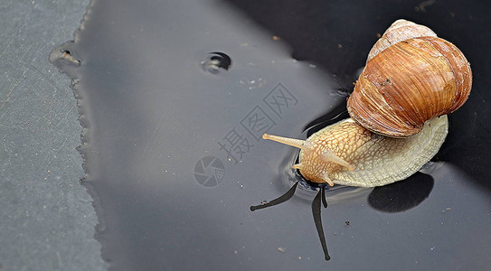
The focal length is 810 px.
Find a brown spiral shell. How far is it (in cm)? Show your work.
Location: (409, 81)
Endpoints: (356, 120), (456, 47)
Span in pixels = √((456 - 356)² + (120 - 47)²) = 124 px
True span ≈ 3.4 cm
Depth = focal length × true span / span in pixels = 810 × 3.4 / 124 = 22.2 cm
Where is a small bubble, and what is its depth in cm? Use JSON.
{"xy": [216, 62], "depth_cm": 24.2}
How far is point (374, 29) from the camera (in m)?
0.252
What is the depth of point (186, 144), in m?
0.232
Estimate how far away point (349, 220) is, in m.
0.225
